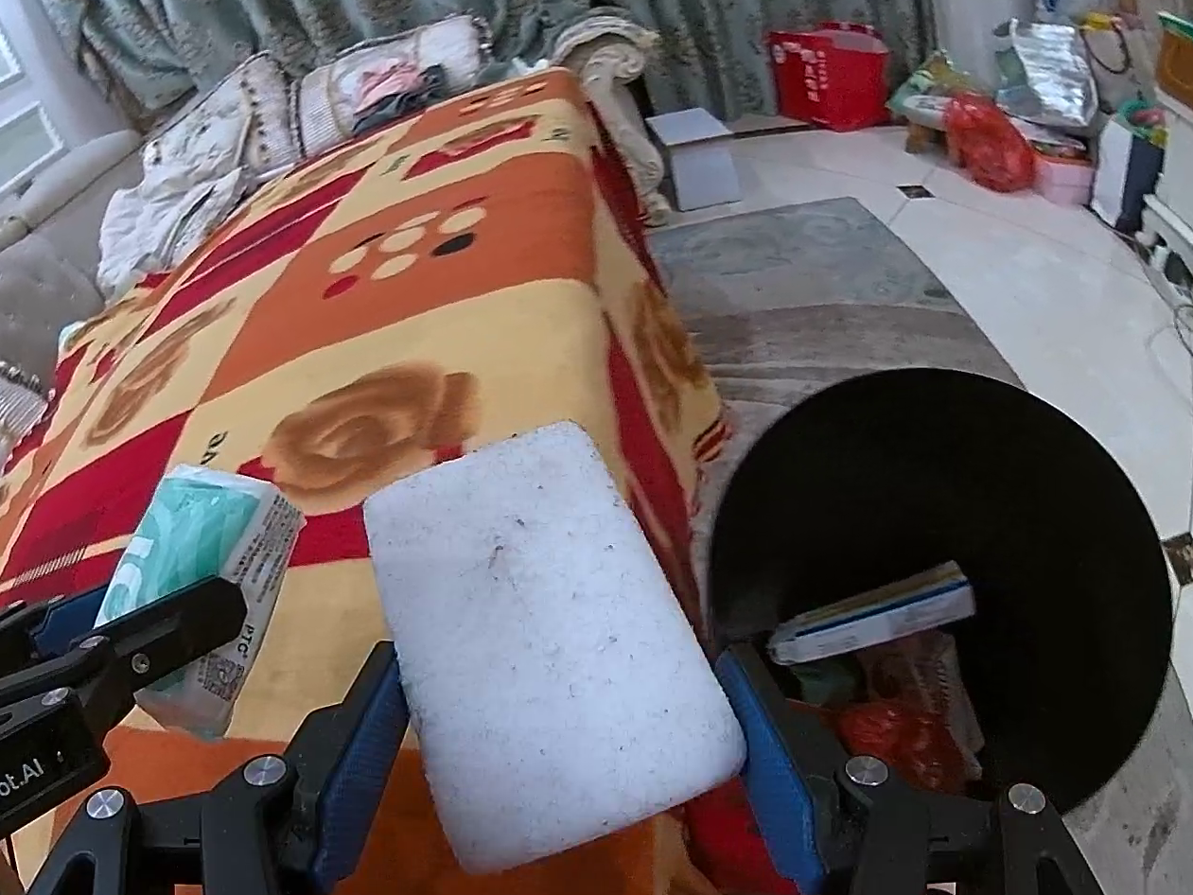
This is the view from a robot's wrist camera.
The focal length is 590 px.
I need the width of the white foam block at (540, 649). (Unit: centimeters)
5 centimeters.
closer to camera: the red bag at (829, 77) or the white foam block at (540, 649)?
The white foam block.
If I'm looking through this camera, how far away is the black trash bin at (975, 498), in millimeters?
240 millimeters.
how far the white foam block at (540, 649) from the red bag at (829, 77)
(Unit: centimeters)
204 centimeters.
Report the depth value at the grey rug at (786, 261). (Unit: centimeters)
107 centimeters.
